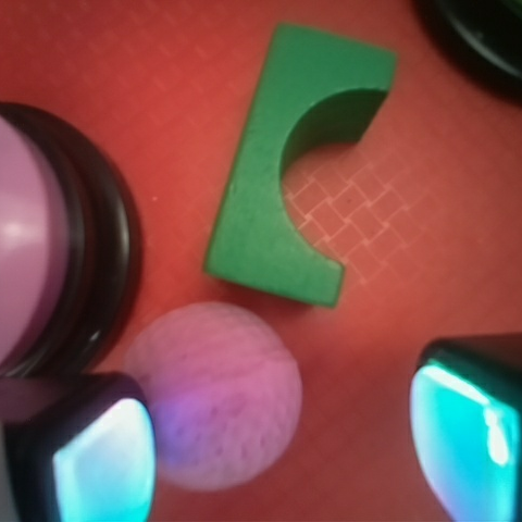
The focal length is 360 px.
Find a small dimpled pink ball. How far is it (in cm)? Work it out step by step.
Location: (218, 375)
Endpoints: (152, 415), (297, 367)
Size in pixels = √((297 − 152)² + (415 − 367)²) = 153 px
Real size ≈ 3.1 cm
Depth = focal length × real size ÷ size in pixels = 360 × 3.1 ÷ 153 = 7.3 cm
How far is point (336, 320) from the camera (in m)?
0.104
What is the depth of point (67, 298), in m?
0.080
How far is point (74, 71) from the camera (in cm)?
10.6
